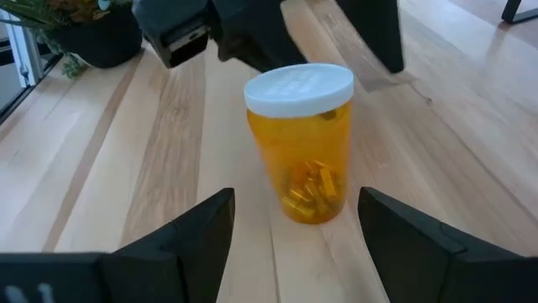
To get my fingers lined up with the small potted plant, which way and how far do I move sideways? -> Left by 21.1 cm
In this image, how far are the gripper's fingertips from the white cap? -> 4.3 cm
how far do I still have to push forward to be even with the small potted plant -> 22.5 cm
